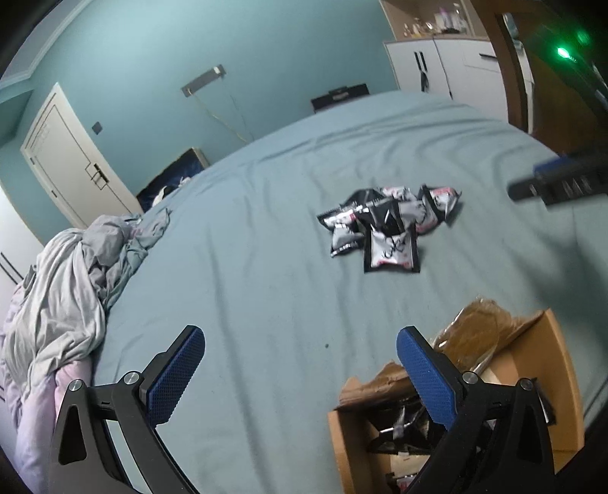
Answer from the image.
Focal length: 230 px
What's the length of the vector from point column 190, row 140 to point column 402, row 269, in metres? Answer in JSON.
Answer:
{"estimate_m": 1.835}
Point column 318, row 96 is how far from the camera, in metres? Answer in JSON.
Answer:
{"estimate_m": 1.410}
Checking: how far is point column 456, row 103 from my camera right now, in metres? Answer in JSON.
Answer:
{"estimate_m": 0.493}
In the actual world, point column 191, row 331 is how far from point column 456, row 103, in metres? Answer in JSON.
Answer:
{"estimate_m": 0.847}
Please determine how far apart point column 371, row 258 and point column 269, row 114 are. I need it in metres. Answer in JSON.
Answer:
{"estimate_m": 1.637}
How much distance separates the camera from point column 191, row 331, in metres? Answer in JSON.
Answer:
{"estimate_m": 0.097}
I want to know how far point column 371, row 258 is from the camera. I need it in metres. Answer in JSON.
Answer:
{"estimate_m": 0.266}
